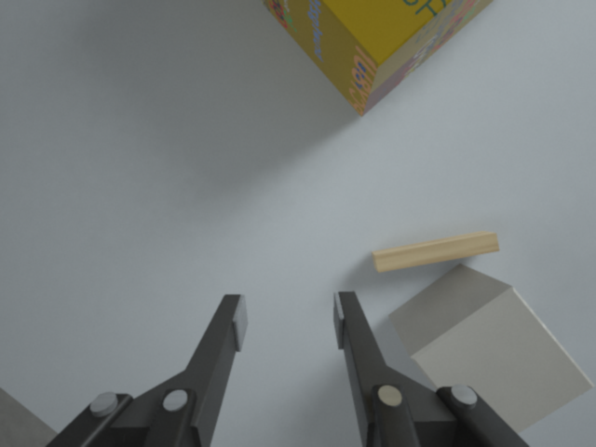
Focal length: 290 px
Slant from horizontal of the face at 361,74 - 90 degrees
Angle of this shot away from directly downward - 7 degrees
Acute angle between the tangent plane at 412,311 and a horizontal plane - 90 degrees
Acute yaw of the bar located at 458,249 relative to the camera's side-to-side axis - 12 degrees
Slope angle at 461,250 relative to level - 0 degrees
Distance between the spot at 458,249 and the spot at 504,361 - 5 centimeters
